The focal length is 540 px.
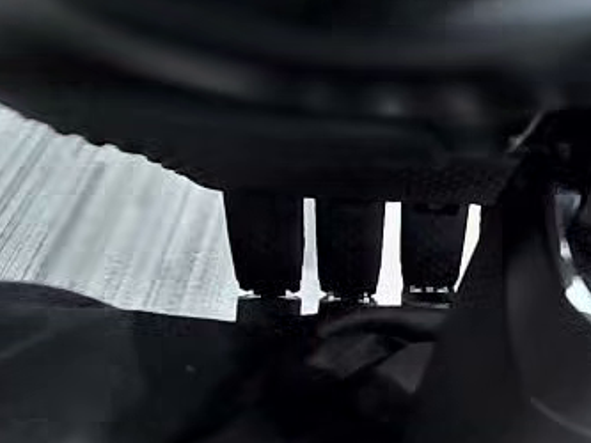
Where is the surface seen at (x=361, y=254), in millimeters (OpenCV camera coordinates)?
(16, 8, 135)

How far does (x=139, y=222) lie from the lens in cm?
76.1

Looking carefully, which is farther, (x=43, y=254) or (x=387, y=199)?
(x=43, y=254)

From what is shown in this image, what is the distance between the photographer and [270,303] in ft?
0.475

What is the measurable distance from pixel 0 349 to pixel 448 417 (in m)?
0.106

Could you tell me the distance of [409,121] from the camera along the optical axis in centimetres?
6.3

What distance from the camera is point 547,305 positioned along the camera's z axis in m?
0.059

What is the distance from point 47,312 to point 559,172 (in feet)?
0.400

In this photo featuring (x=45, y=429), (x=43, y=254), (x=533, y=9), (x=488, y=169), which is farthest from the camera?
(x=43, y=254)

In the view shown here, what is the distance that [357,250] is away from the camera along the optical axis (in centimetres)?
13.5

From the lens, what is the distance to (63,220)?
731 millimetres

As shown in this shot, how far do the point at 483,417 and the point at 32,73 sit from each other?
67 mm

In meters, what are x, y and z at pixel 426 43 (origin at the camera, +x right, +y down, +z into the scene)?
(0.013, -0.017, 0.053)

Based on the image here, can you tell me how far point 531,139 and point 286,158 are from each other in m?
0.034

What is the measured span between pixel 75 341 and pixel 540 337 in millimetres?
103

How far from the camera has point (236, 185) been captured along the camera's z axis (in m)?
0.101

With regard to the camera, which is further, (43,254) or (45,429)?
(43,254)

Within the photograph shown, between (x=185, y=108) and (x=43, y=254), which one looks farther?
(x=43, y=254)

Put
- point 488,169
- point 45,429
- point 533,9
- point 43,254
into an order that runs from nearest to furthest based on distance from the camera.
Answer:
point 533,9 → point 488,169 → point 45,429 → point 43,254

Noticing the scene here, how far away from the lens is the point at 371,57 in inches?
2.20

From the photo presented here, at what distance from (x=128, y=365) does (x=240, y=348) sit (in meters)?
0.023

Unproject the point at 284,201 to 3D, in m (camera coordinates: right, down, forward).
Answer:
(-0.002, -0.004, 0.129)

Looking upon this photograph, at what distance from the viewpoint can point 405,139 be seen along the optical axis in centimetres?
6.6
